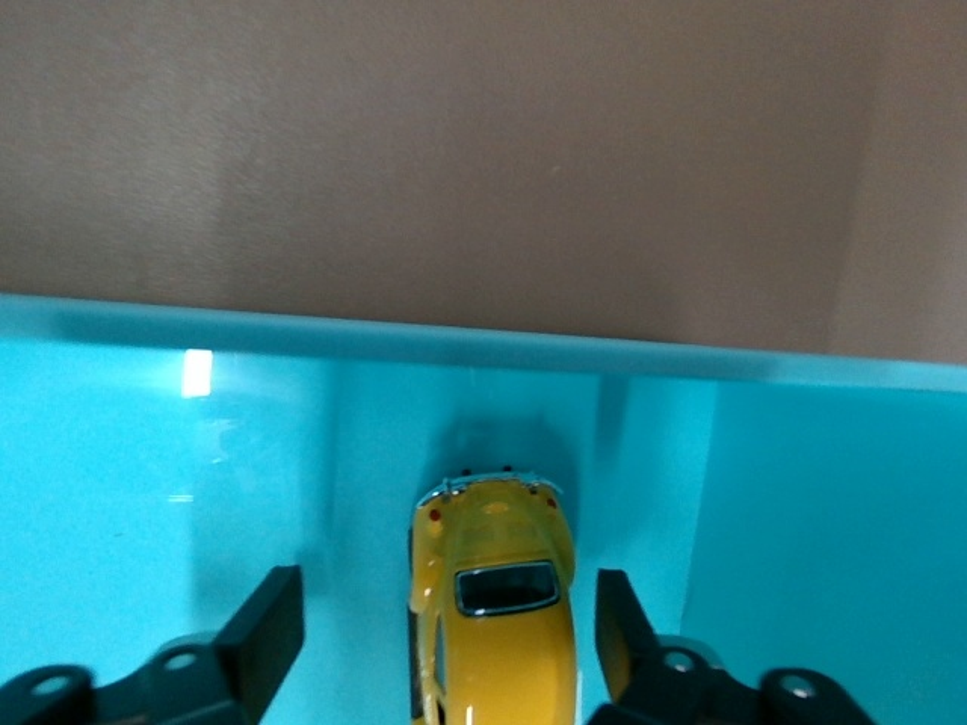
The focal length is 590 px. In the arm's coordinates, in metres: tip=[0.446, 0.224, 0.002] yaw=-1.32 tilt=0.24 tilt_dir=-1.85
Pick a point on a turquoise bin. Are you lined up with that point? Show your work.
Turquoise bin: at (182, 468)
Where the gripper would land: (451, 590)
Offset right in the image ≈ -0.070 m
Offset up in the image ≈ 0.038 m
Image right, in the arm's axes = (cos(yaw), sin(yaw)) = (cos(-1.32), sin(-1.32)) = (0.248, -0.969)
Image up, in the arm's axes = (-sin(yaw), cos(yaw)) = (0.969, 0.248)
Move = offset right × image right + offset up × image up = -0.070 × (0.248, -0.969) + 0.038 × (0.969, 0.248) = (0.019, 0.077) m
Goal = tip + move = (0.446, 0.224) + (0.019, 0.077) = (0.465, 0.301) m
Distance to move = √(0.019² + 0.077²) = 0.079 m
Lined up (within 0.02 m)? 0.079 ≥ 0.02, so no
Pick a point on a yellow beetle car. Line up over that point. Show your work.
Yellow beetle car: at (496, 603)
Where the gripper would land: (451, 590)
Offset right in the image ≈ 0.007 m
Offset up in the image ≈ 0.013 m, after correcting for the viewing angle (in raw pixels, the point is below the landing spot)
Image right, in the arm's axes = (cos(yaw), sin(yaw)) = (cos(-1.32), sin(-1.32)) = (0.248, -0.969)
Image up, in the arm's axes = (-sin(yaw), cos(yaw)) = (0.969, 0.248)
Move = offset right × image right + offset up × image up = 0.007 × (0.248, -0.969) + 0.013 × (0.969, 0.248) = (0.014, -0.004) m
Goal = tip + move = (0.446, 0.224) + (0.014, -0.004) = (0.460, 0.220) m
Distance to move = √(0.014² + (-0.004)²) = 0.015 m
Lined up before the move (within 0.02 m)? 0.015 < 0.02, so yes
